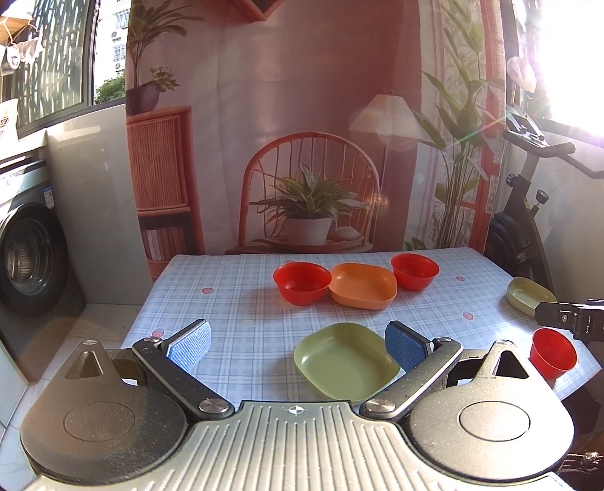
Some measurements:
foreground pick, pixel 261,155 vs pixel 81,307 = Pixel 261,155.
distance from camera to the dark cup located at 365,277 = No dark cup in view.
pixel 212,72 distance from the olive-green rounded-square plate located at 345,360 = 74.3 cm.
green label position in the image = Not in frame.
